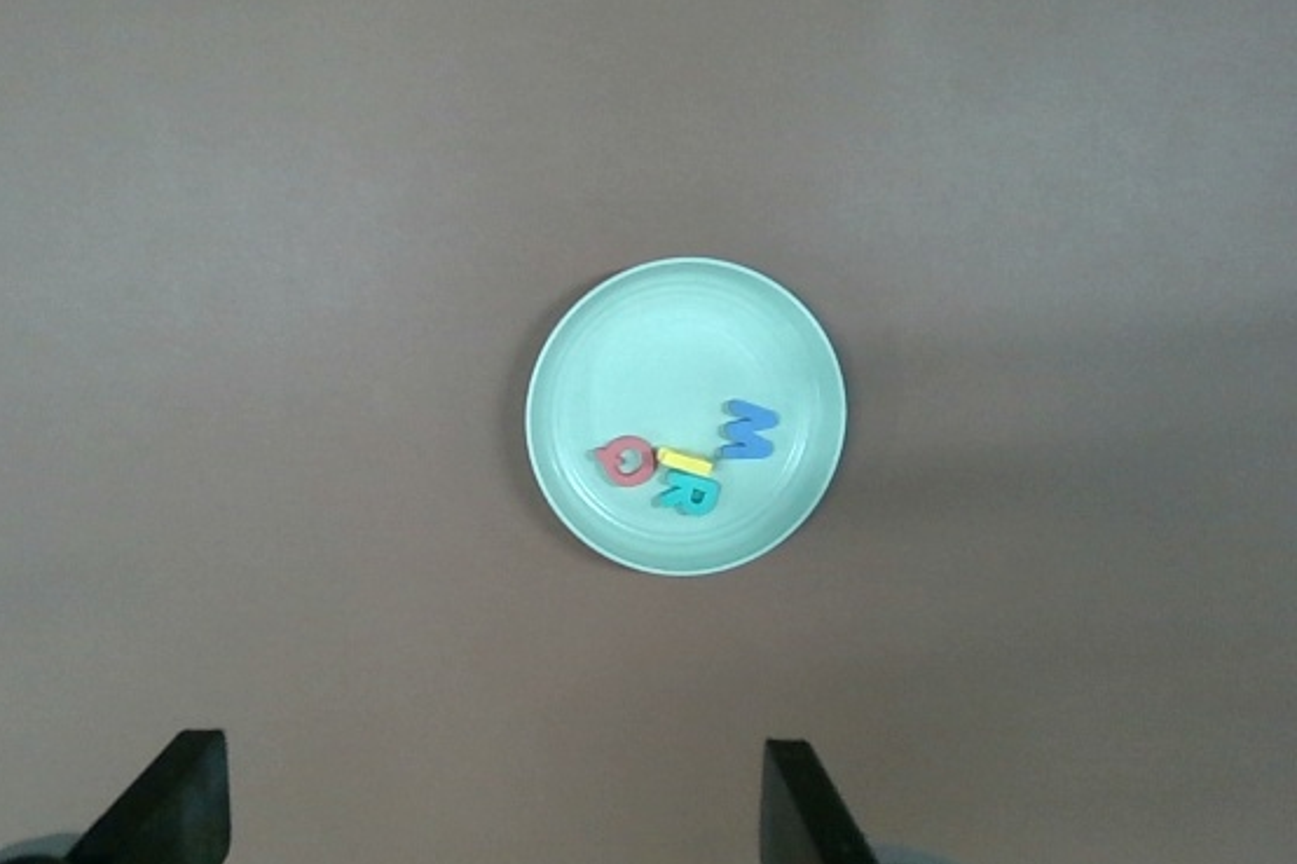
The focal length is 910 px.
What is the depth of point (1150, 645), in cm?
62.3
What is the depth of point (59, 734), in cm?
61.4
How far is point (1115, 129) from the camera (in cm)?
56.6
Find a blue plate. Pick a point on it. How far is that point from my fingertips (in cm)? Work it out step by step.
Where the fingertips would meet: pixel (498, 784), depth ~ 16.4 cm
Blue plate: pixel (675, 338), depth ~ 57.5 cm
Forward = object depth - fingertip depth = 57.5 - 16.4 = 41.1 cm
Right of the fingertips ~ 8.6 cm
Down from the fingertips ~ -12.7 cm
Total distance = sqrt(forward**2 + right**2 + down**2) = sqrt(41.1**2 + 8.6**2 + (-12.7)**2) = 43.9 cm
